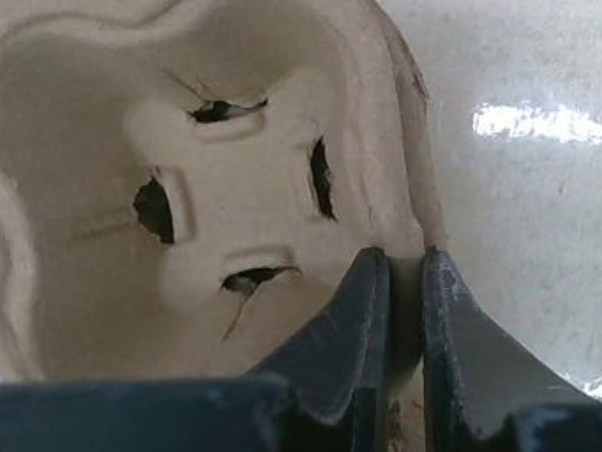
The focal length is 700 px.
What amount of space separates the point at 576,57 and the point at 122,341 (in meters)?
0.153

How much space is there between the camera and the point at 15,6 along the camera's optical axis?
151 millimetres

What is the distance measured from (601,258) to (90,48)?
160 millimetres

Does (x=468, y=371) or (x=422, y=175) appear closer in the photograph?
(x=468, y=371)

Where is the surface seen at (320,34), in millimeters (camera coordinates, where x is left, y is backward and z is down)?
(-4, -148, -41)

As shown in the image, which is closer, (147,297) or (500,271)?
(147,297)

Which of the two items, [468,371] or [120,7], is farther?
[120,7]

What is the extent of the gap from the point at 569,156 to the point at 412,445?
0.350ft

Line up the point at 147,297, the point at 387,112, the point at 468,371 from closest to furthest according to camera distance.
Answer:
the point at 468,371 < the point at 387,112 < the point at 147,297

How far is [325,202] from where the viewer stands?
18.9 cm

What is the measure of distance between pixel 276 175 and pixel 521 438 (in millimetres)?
161

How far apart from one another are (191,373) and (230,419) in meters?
0.153

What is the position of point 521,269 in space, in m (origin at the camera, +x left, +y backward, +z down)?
(-0.071, -0.218, 0.014)

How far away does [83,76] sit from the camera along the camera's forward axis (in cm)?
16.8

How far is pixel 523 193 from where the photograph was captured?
213 mm

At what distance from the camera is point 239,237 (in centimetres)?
19.6

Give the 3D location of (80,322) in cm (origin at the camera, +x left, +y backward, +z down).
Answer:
(5.1, -17.7, 2.3)

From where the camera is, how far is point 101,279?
0.183 m

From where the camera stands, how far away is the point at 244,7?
5.89 inches

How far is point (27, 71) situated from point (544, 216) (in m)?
0.150

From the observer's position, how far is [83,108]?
175 mm

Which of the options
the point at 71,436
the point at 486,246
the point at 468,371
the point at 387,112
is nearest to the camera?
the point at 71,436

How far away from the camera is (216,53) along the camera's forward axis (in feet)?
0.548
